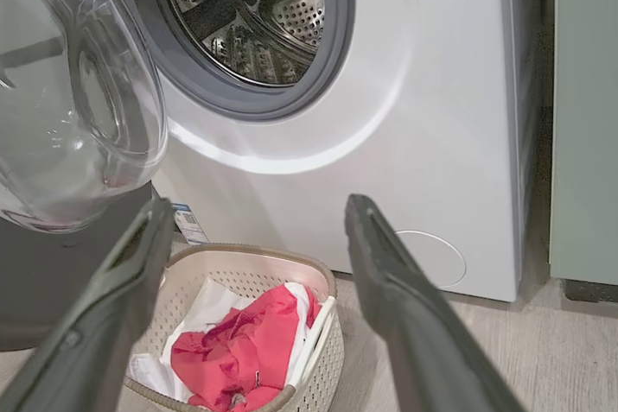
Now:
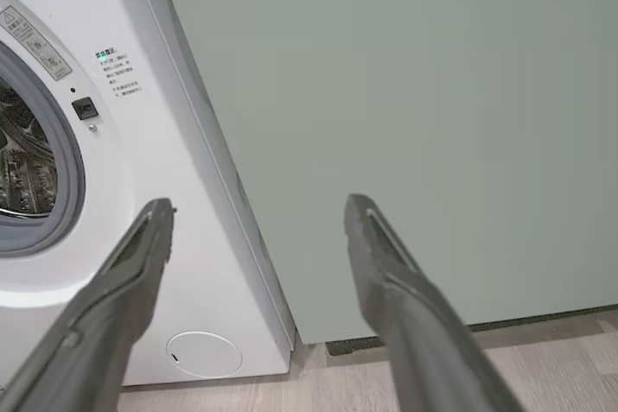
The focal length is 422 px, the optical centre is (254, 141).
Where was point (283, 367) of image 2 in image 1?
[512, 296]
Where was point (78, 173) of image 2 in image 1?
[345, 34]
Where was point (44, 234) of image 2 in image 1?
[286, 102]
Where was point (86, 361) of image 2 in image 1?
on the gripper
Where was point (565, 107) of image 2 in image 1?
out of view
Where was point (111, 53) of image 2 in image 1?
out of view
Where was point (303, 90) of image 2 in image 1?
out of view
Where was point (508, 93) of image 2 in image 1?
out of view
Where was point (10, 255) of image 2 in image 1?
[248, 116]
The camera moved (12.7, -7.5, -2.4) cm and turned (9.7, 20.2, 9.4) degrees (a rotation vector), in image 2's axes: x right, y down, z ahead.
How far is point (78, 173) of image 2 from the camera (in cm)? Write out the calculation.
Match in image 1: (345, 34)
Lens distortion: small
Corrected for the turn = (345, 34) rotated by (-9.7, -20.2, -9.4) degrees = (182, 108)
Parallax in x = 182 - 78 = 104 px
Pixels from centre = 182 - 254 = -72 px
Depth = (focal length × move right - pixels from centre × move ahead) / parallax = (422 × 12.7 - (-72) × (-2.4)) / 104 = (5359.4 - 172.8) / 104 = 5186.6 / 104 = 49.9 cm
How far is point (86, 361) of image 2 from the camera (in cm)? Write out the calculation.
Match in image 1: it moves with the camera, so can't triangulate
Depth ≈ 6.5 cm
